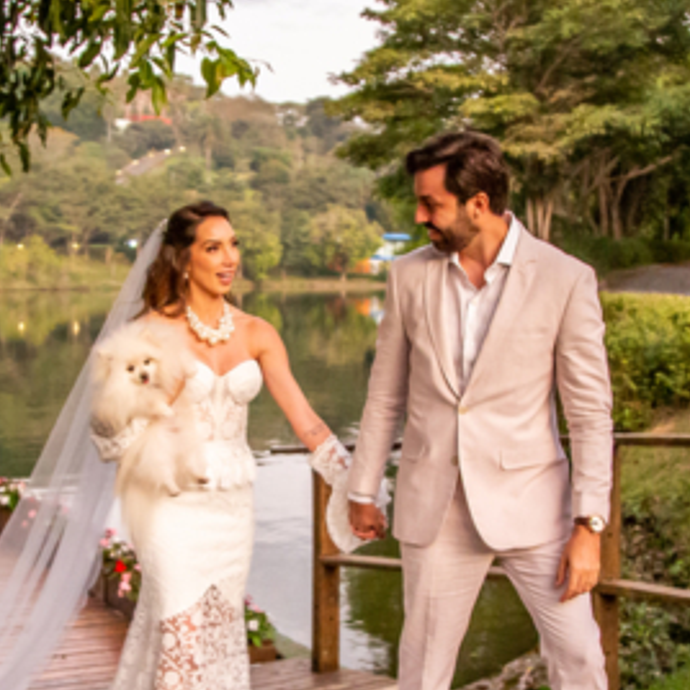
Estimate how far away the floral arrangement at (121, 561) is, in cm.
707.8
